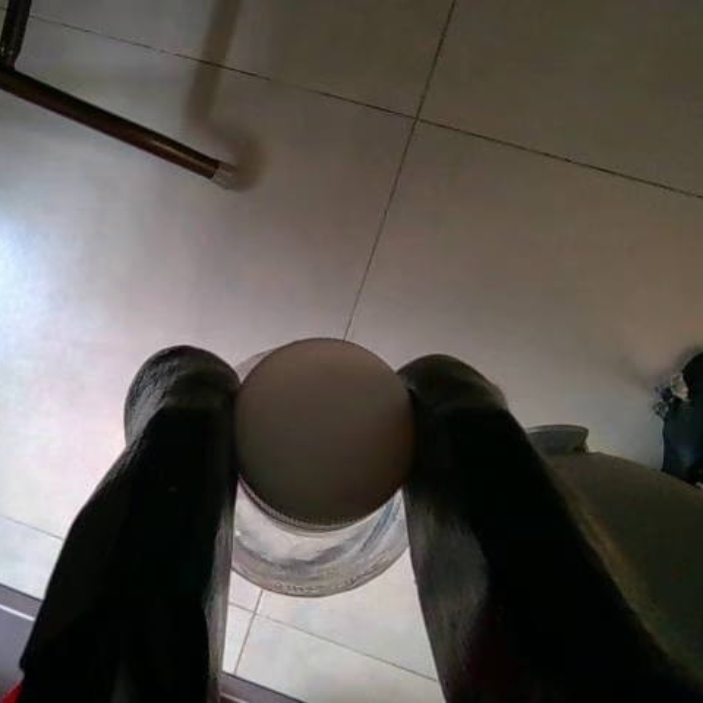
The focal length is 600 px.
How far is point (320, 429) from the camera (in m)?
0.084
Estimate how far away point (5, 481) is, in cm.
79.4
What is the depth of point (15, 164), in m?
0.734
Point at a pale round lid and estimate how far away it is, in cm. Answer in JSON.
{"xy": [322, 409], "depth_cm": 8.6}
